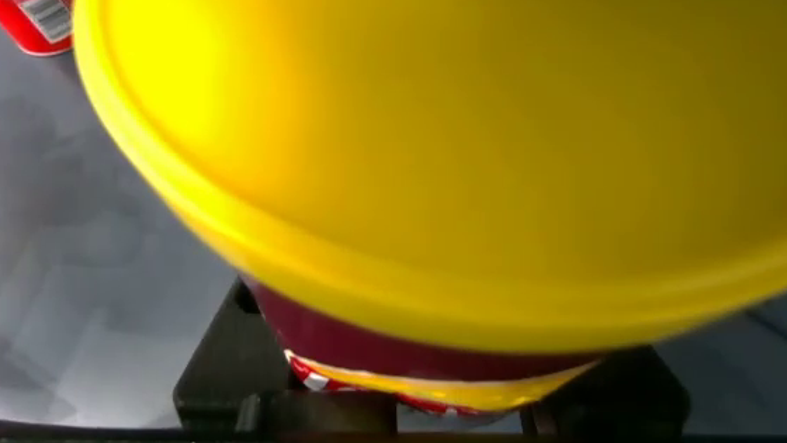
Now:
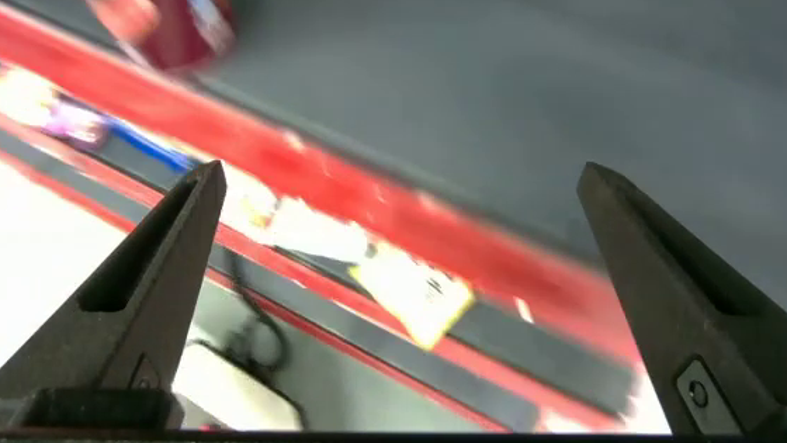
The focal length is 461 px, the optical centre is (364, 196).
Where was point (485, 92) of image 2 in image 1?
out of view
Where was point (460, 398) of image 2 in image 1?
out of view
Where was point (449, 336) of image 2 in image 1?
out of view
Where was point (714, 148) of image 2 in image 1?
out of view
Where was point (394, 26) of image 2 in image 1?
out of view
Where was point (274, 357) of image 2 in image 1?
out of view
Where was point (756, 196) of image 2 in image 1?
out of view
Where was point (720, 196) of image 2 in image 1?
out of view
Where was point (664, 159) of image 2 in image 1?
out of view
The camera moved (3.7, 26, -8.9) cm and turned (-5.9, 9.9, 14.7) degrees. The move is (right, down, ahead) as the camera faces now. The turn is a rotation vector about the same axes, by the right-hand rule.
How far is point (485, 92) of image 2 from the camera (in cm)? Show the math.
Same point in image 1: out of view, so can't triangulate
Depth: about 24.3 cm
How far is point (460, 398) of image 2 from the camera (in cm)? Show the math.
Same point in image 1: out of view, so can't triangulate
Depth: about 94.0 cm
